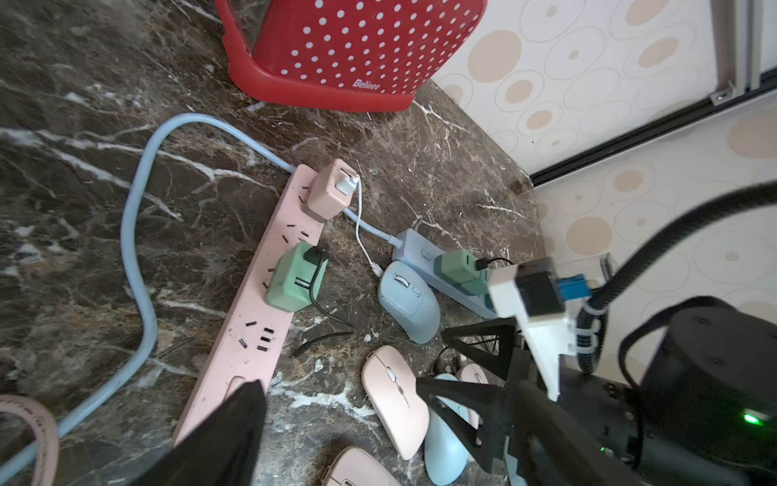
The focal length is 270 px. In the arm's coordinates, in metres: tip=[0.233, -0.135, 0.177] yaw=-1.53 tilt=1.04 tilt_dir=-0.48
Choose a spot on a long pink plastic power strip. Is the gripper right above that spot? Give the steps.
Long pink plastic power strip: at (255, 333)
Spot straight below the gripper: (246, 374)
Error right in the image ≈ -0.005 m, ignoring height (the point only appears right of the landing spot because of the viewpoint)
Error up in the image ≈ 0.028 m
Image right, in the arm's axes = (cos(yaw), sin(yaw)) = (cos(-1.53), sin(-1.53)) = (0.041, -0.999)
Image up, in the arm's axes = (-sin(yaw), cos(yaw)) = (0.999, 0.041)
Move = error right · image right + error up · image up = -0.005 · (0.041, -0.999) + 0.028 · (0.999, 0.041) = (0.028, 0.006) m
Goal = tip + move = (0.233, -0.135) + (0.028, 0.006) = (0.261, -0.129) m
Distance to move = √(0.028² + 0.006²) = 0.029 m
Lined up (within 0.02 m)? 0.029 ≥ 0.02, so no
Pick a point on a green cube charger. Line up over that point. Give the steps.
Green cube charger: at (294, 280)
Spot straight below the gripper: (246, 374)
Error right in the image ≈ 0.001 m
Error up in the image ≈ 0.058 m
Image right, in the arm's axes = (cos(yaw), sin(yaw)) = (cos(-1.53), sin(-1.53)) = (0.041, -0.999)
Image up, in the arm's axes = (-sin(yaw), cos(yaw)) = (0.999, 0.041)
Move = error right · image right + error up · image up = 0.001 · (0.041, -0.999) + 0.058 · (0.999, 0.041) = (0.058, 0.001) m
Goal = tip + move = (0.233, -0.135) + (0.058, 0.001) = (0.291, -0.134) m
Distance to move = √(0.058² + 0.001²) = 0.058 m
Lined up already (within 0.02 m)? 0.058 ≥ 0.02, so no
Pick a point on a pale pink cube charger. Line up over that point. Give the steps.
Pale pink cube charger: at (330, 195)
Spot straight below the gripper: (246, 374)
Error right in the image ≈ 0.025 m
Error up in the image ≈ 0.131 m
Image right, in the arm's axes = (cos(yaw), sin(yaw)) = (cos(-1.53), sin(-1.53)) = (0.041, -0.999)
Image up, in the arm's axes = (-sin(yaw), cos(yaw)) = (0.999, 0.041)
Move = error right · image right + error up · image up = 0.025 · (0.041, -0.999) + 0.131 · (0.999, 0.041) = (0.132, -0.020) m
Goal = tip + move = (0.233, -0.135) + (0.132, -0.020) = (0.365, -0.155) m
Distance to move = √(0.132² + (-0.020)²) = 0.134 m
Lined up already (within 0.02 m)? 0.134 ≥ 0.02, so no
